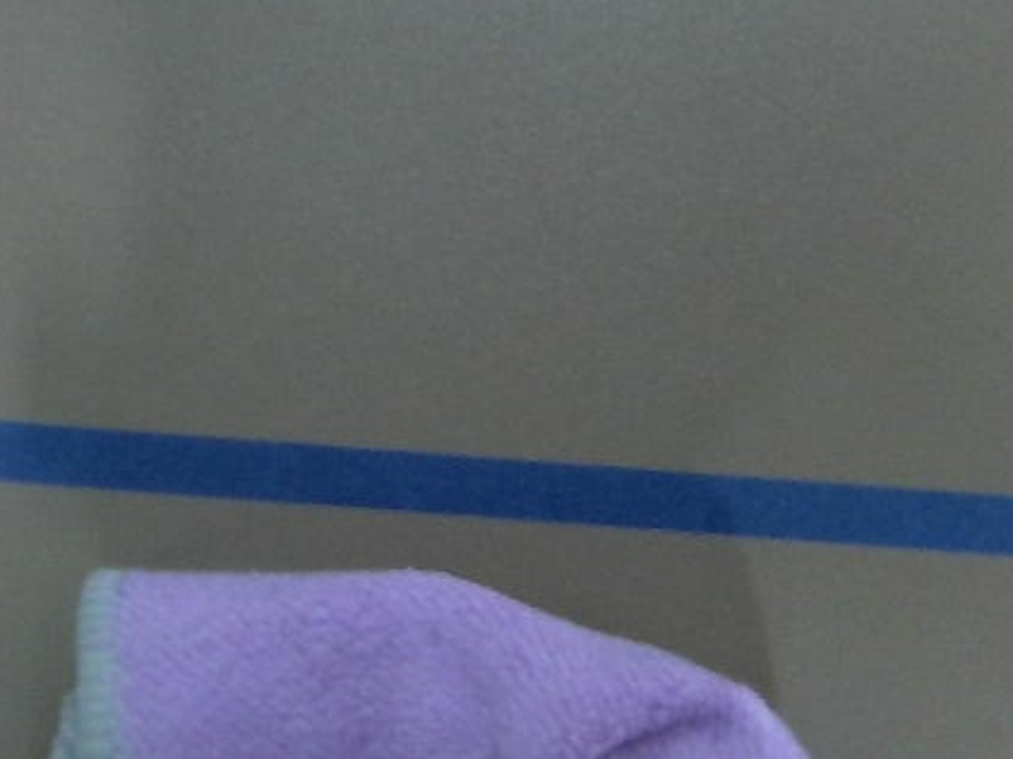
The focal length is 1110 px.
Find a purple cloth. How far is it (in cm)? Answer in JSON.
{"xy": [344, 702], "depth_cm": 16.4}
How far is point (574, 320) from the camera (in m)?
0.186
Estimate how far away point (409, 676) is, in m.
0.165
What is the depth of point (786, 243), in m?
0.186
